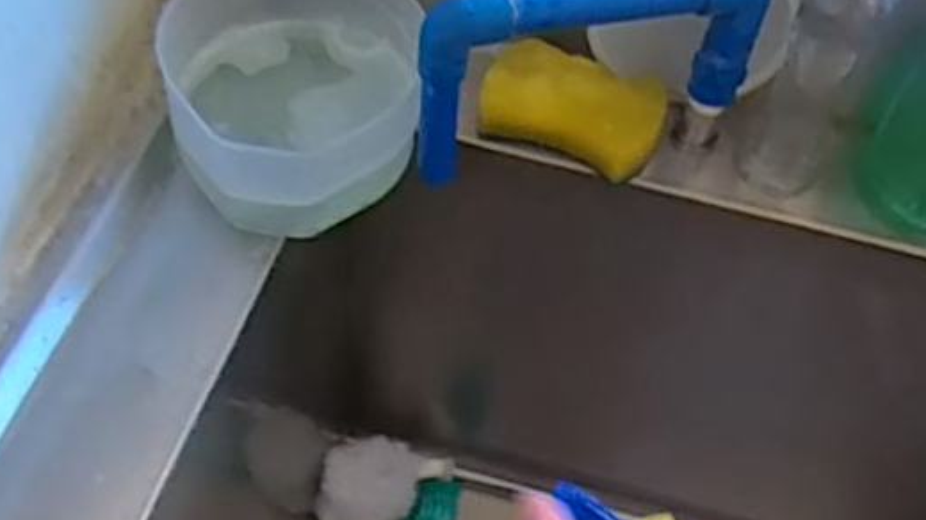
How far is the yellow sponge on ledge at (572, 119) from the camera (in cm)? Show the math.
Endpoints: (482, 77), (659, 141)
Actual span ≈ 10.7 cm
Span in the image = √((659 − 482)² + (141 − 77)²) = 188 px
Focal length ≈ 1000 px
Depth = focal length × actual span ÷ span in the image = 1000 × 10.7 ÷ 188 = 56.9 cm
